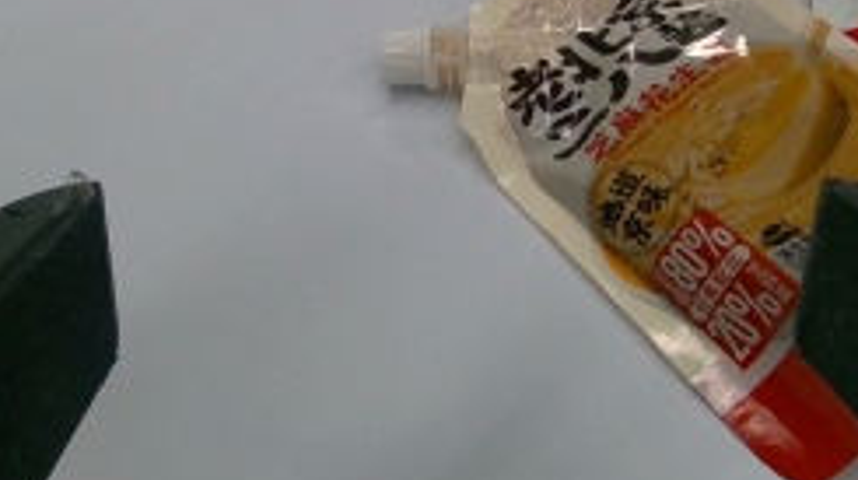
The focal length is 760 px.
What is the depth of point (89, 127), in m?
0.26
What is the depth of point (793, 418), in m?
0.15
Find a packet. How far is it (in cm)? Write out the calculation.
Position in the image: (674, 103)
Endpoints: (592, 277), (837, 32)
Size in pixels = sqrt((837 - 592)**2 + (277 - 32)**2) = 346 px
Real size ~ 8.8 cm
Distance from the camera = focal length * real size / size in pixels = 760 * 8.8 / 346 = 19.3 cm
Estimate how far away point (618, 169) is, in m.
0.19
